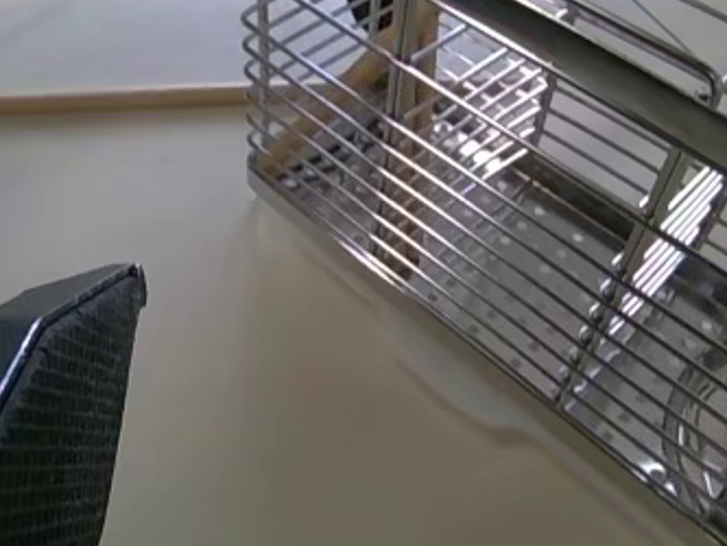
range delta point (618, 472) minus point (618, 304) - 4.1 centimeters
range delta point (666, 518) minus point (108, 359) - 17.0 centimeters
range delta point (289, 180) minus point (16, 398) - 26.1 centimeters
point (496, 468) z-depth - 27.2 centimeters
